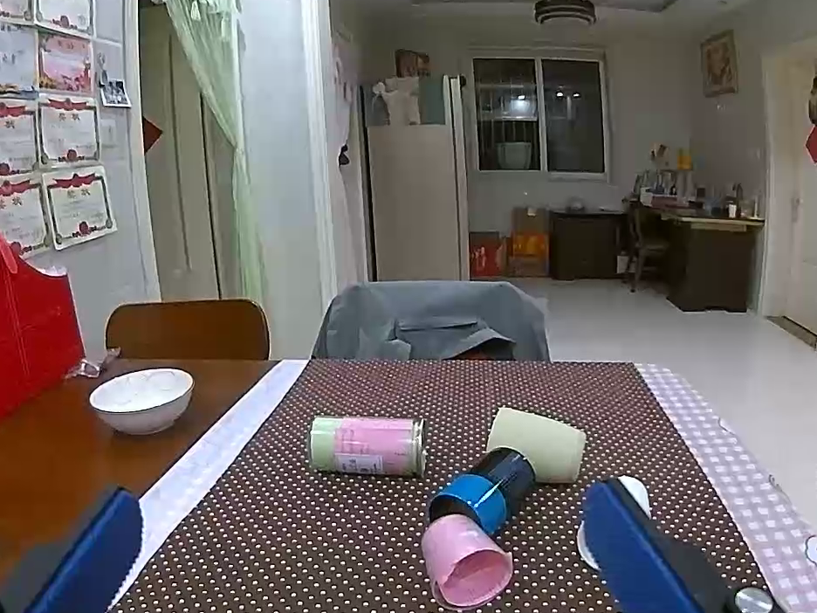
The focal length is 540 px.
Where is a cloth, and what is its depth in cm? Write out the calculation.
Pixel: (422, 320)
Edge pixels: (324, 319), (544, 321)
Apparent span = √((544 − 324)² + (321 − 319)²) = 220 px
Physical span ≈ 49.8 cm
Depth = focal length × physical span / apparent span = 540 × 49.8 / 220 = 122.2 cm
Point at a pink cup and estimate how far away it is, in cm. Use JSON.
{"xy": [470, 568], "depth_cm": 42.0}
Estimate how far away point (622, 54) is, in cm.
427.2
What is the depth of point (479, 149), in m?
4.946
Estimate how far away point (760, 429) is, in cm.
187.6
